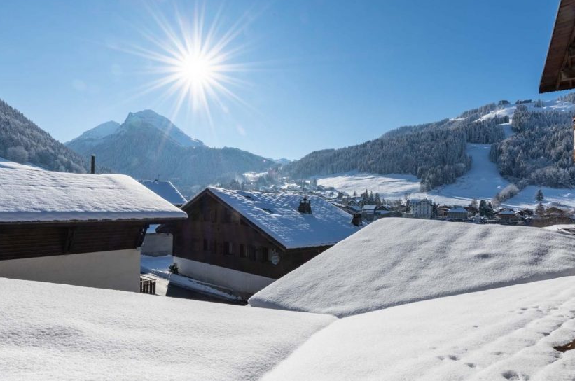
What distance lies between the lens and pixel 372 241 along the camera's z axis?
23.6ft

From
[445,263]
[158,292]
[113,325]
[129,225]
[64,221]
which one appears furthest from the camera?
[158,292]

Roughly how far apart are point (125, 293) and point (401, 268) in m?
4.49

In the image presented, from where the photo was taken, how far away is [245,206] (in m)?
20.1

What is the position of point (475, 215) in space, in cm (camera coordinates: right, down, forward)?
(4522, 590, 7702)

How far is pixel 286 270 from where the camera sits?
710 inches

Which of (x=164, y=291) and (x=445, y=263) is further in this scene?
(x=164, y=291)

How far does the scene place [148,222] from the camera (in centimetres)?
1028

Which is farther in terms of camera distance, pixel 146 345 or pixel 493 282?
pixel 493 282

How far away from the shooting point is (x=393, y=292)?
512 cm

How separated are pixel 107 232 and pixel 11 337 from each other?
8593 millimetres

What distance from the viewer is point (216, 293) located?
18911 millimetres

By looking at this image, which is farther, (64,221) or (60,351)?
(64,221)

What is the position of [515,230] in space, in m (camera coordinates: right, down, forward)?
(4.47, 0.79, 6.29)

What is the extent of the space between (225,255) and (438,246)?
53.8 ft

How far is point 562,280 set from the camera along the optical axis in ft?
14.5

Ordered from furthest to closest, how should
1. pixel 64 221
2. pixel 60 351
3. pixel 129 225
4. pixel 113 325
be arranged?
pixel 129 225 → pixel 64 221 → pixel 113 325 → pixel 60 351

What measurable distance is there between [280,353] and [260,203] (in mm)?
18683

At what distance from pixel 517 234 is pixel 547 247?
63 centimetres

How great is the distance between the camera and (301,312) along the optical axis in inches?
202

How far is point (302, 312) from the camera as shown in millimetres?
5140

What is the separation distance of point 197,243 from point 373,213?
56.4 meters

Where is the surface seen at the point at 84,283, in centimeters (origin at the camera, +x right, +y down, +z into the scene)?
(-598, 273, 1001)
